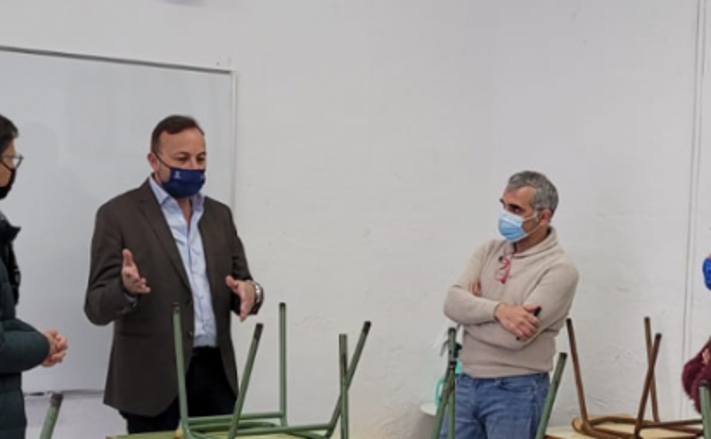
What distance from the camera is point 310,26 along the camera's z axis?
17.3ft

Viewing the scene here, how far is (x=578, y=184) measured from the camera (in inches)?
212

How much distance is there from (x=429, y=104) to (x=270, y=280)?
1026 millimetres

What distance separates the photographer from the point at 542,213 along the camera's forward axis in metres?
4.65

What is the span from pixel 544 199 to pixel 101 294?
4.83 ft

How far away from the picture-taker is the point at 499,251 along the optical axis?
4.78 m

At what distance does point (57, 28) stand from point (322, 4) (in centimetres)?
107

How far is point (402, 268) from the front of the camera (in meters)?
5.55

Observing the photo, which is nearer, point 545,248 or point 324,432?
point 324,432

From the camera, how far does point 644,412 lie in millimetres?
4953

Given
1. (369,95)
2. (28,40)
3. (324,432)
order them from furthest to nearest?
(369,95)
(28,40)
(324,432)

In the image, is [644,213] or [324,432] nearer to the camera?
[324,432]

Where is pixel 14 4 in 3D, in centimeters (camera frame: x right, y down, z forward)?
(-107, -68, 456)

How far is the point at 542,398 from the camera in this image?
4593 mm

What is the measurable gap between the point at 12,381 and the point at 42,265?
1198 millimetres

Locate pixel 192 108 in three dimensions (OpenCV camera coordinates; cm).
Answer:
(-56, -39, 494)

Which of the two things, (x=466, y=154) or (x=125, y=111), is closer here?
(x=125, y=111)

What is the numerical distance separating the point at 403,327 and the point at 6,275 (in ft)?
7.70

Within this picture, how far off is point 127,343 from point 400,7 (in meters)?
1.91

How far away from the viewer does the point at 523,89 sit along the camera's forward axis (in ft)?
18.6

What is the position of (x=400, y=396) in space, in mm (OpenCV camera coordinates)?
(179, 702, 5543)

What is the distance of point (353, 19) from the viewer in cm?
539

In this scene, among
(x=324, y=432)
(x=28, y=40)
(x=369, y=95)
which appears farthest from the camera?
(x=369, y=95)
